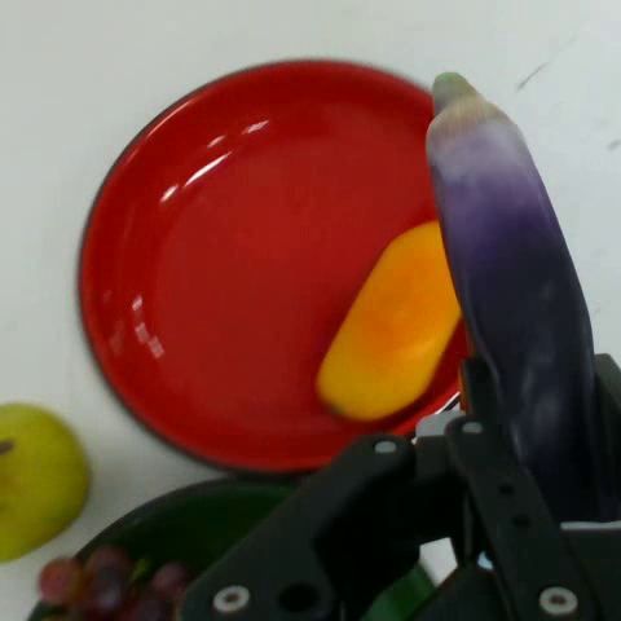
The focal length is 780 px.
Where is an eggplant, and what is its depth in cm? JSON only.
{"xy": [519, 298], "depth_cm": 17.5}
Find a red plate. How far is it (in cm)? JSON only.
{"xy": [194, 258], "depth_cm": 46.6}
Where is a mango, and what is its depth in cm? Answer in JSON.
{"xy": [388, 330], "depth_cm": 39.8}
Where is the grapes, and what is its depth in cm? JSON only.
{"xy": [110, 582], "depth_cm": 36.5}
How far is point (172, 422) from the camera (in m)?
0.427
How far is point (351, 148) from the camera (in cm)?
47.9
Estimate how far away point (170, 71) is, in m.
0.507
